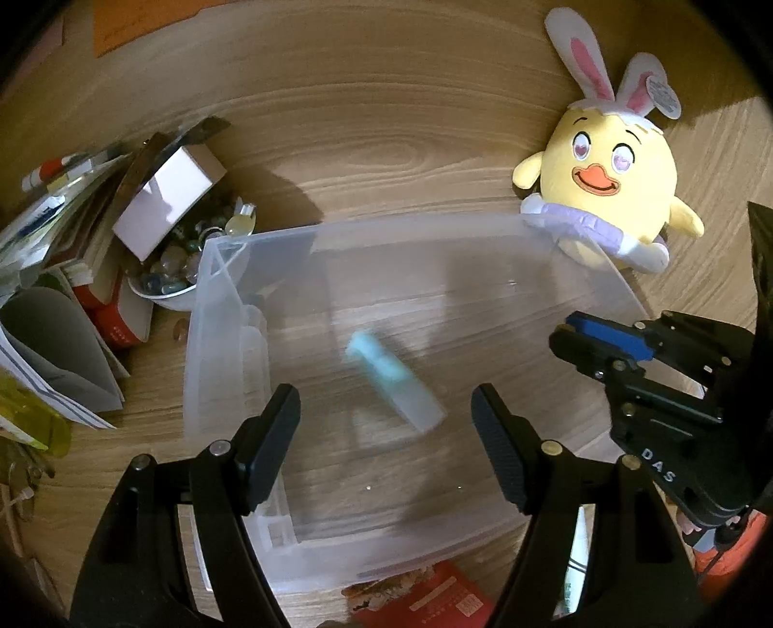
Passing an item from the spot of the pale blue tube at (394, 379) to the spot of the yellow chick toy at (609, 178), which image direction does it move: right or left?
Right.

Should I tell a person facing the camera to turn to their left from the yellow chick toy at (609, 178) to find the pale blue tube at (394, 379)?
No.

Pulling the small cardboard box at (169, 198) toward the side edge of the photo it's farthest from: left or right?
Right.

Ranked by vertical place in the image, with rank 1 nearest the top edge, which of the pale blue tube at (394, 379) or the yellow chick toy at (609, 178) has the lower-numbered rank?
The yellow chick toy.

